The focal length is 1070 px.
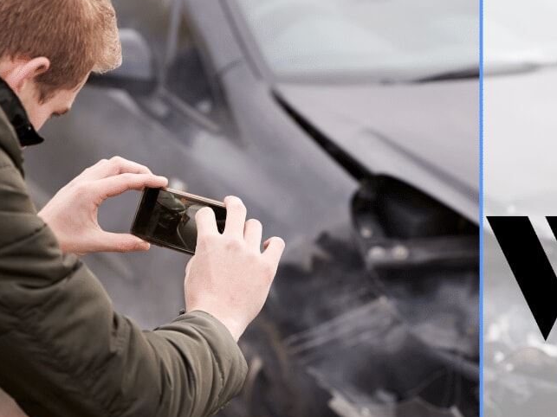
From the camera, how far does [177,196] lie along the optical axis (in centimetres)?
150

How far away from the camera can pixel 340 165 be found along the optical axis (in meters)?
2.27

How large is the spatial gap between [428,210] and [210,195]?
0.52m

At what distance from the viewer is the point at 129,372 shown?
3.77 feet

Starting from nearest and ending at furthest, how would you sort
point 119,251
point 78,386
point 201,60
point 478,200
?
point 78,386 → point 119,251 → point 478,200 → point 201,60

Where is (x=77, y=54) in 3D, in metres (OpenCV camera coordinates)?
(-0.25, -0.19, 1.31)

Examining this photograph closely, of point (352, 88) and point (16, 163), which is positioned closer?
point (16, 163)

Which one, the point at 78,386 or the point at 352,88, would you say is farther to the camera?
the point at 352,88

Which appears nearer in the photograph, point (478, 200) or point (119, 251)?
point (119, 251)

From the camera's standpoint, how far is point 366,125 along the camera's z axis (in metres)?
2.34

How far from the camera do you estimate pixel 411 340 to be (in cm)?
217

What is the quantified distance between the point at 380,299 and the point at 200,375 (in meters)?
1.03

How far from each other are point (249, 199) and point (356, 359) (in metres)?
0.42

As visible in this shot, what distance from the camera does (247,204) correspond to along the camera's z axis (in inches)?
92.6

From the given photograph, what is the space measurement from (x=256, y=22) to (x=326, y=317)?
2.46 feet

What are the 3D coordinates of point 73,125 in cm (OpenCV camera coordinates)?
(-54, -22, 282)

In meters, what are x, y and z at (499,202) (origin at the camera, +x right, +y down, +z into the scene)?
(0.44, -0.01, 2.13)

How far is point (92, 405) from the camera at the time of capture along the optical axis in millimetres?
1142

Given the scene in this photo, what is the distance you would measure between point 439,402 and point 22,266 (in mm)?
1279

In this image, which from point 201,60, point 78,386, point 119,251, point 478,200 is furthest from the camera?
point 201,60

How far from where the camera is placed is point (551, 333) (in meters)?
2.13

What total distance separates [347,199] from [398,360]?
1.14 ft

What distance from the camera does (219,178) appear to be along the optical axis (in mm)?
2422
